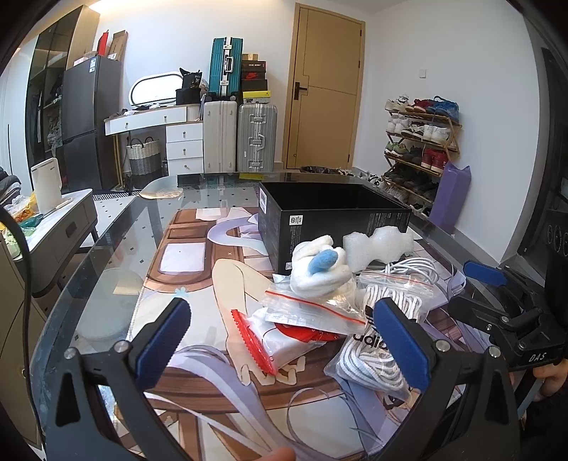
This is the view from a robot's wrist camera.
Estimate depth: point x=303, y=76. 77.4 in
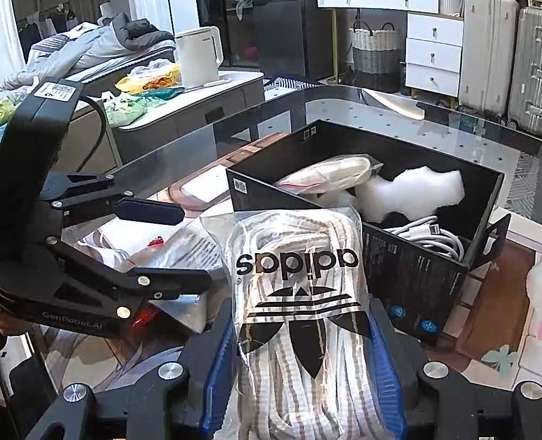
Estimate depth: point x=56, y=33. 138.6 in
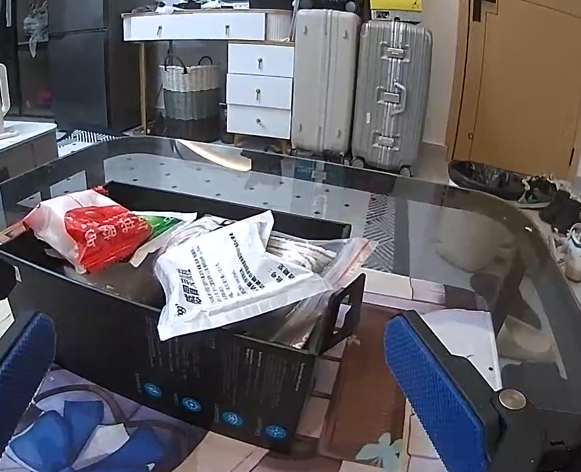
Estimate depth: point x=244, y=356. 6.2 in
